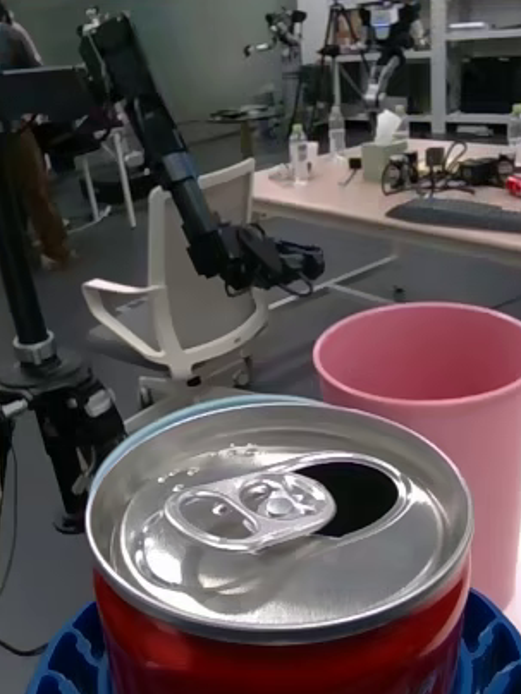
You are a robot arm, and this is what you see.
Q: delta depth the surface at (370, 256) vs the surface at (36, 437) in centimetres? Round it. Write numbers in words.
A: one hundred thirty-three centimetres
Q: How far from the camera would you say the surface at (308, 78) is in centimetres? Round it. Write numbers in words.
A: seven hundred eighty centimetres
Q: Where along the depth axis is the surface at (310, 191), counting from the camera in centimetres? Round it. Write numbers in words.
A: two hundred thirty-seven centimetres
